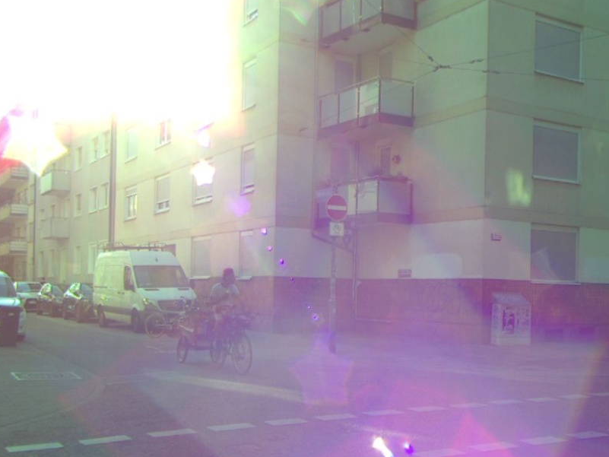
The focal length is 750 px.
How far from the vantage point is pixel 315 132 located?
79.3ft

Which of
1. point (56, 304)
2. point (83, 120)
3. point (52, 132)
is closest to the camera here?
point (56, 304)

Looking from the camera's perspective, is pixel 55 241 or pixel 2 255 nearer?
pixel 55 241

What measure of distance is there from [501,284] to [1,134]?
50.8 meters

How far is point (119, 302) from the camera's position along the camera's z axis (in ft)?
79.3

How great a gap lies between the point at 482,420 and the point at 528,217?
43.6 ft

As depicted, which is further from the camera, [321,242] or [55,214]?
[55,214]

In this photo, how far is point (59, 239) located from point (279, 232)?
2803 centimetres

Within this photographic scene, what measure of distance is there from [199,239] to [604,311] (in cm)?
1443

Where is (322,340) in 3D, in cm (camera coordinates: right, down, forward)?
(46, 277, 1912)

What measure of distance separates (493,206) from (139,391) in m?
12.4

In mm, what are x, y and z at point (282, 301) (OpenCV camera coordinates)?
(-706, 2207, 23261)

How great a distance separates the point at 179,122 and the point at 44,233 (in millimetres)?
21390

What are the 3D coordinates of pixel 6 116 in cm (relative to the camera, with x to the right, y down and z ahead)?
(-2515, -897, 6393)

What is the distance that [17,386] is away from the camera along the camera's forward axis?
10664mm

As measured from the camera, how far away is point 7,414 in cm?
861

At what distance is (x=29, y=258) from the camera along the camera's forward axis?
57.2 m

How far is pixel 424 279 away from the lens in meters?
21.3

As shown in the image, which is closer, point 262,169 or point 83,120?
point 262,169

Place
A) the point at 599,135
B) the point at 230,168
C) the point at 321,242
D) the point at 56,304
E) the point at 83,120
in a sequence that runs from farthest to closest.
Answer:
the point at 83,120
the point at 56,304
the point at 230,168
the point at 321,242
the point at 599,135

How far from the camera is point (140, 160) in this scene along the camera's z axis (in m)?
34.5

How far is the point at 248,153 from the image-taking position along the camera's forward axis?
25.0 metres

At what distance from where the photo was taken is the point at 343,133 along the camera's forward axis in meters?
24.6
